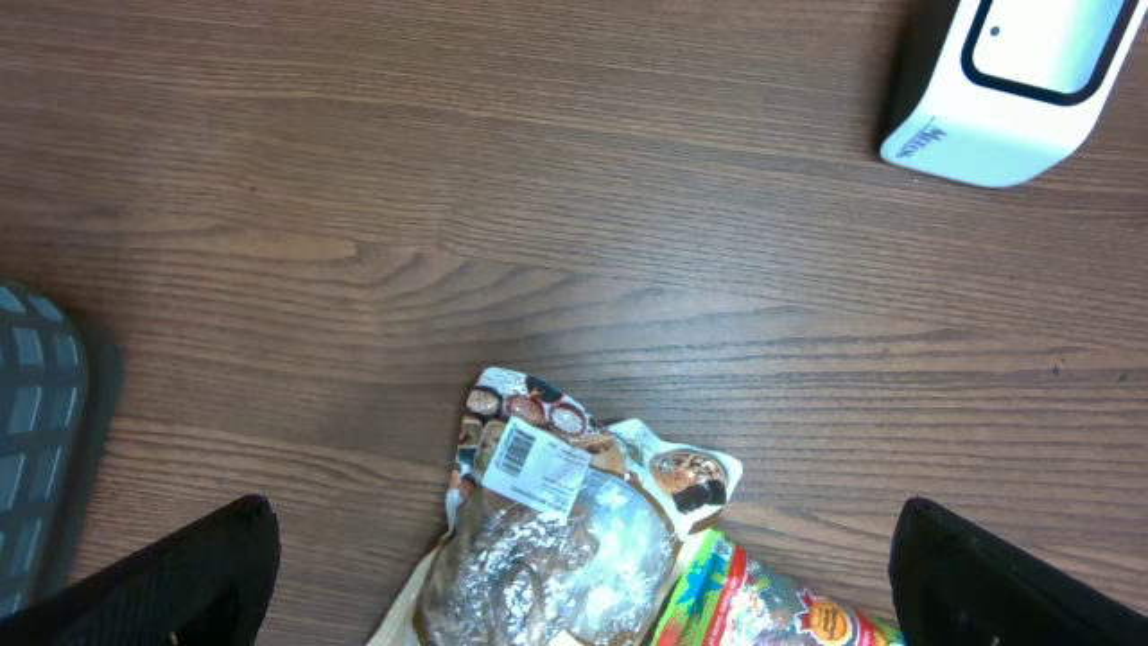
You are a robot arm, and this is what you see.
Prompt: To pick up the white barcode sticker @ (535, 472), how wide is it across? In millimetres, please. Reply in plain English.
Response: A gripper closing on the white barcode sticker @ (535, 472) needs an opening of about 47 millimetres.

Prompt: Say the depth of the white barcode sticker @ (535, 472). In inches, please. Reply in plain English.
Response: The white barcode sticker @ (535, 472) has a depth from the camera of 12.0 inches.

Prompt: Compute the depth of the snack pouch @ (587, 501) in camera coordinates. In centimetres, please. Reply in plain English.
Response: The snack pouch @ (587, 501) lies at roughly 30.3 centimetres from the camera.

